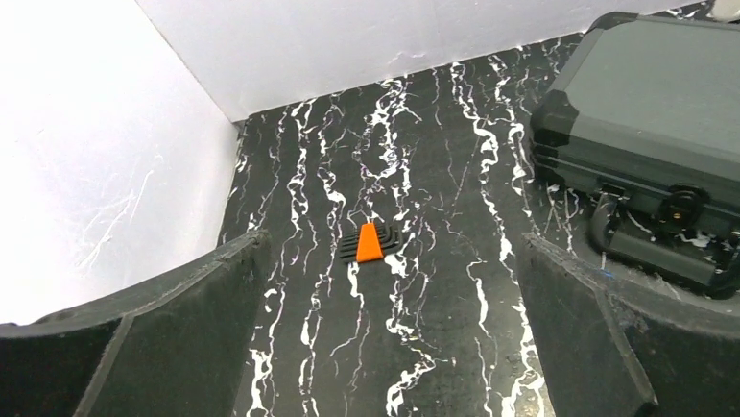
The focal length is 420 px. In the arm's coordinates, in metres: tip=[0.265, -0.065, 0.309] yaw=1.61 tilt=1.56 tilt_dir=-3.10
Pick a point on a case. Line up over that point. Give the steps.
Case: at (670, 131)
Where the gripper would land: (477, 410)
Gap right in the image ≈ 0.211 m
Gap up in the image ≈ 0.198 m
Image right, in the arm's axes = (cos(yaw), sin(yaw)) = (cos(1.61), sin(1.61)) = (-0.039, 0.999)
Image up, in the arm's axes = (-sin(yaw), cos(yaw)) = (-0.999, -0.039)
Move = gap right × image right + gap up × image up = 0.211 × (-0.039, 0.999) + 0.198 × (-0.999, -0.039) = (-0.206, 0.203) m
Target = tip + move = (0.265, -0.065) + (-0.206, 0.203) = (0.059, 0.138) m
Distance to move = √((-0.206)² + 0.203²) = 0.289 m
Lined up to begin with (within 0.02 m)? 0.289 ≥ 0.02, so no
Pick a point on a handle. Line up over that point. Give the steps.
Handle: at (721, 278)
Where the gripper would land: (477, 410)
Gap right in the image ≈ 0.231 m
Gap up in the image ≈ 0.089 m
Image right, in the arm's axes = (cos(yaw), sin(yaw)) = (cos(1.61), sin(1.61)) = (-0.039, 0.999)
Image up, in the arm's axes = (-sin(yaw), cos(yaw)) = (-0.999, -0.039)
Move = gap right × image right + gap up × image up = 0.231 × (-0.039, 0.999) + 0.089 × (-0.999, -0.039) = (-0.098, 0.227) m
Target = tip + move = (0.265, -0.065) + (-0.098, 0.227) = (0.167, 0.162) m
Distance to move = √((-0.098)² + 0.227²) = 0.247 m
Lined up to begin with (within 0.02 m)? 0.247 ≥ 0.02, so no
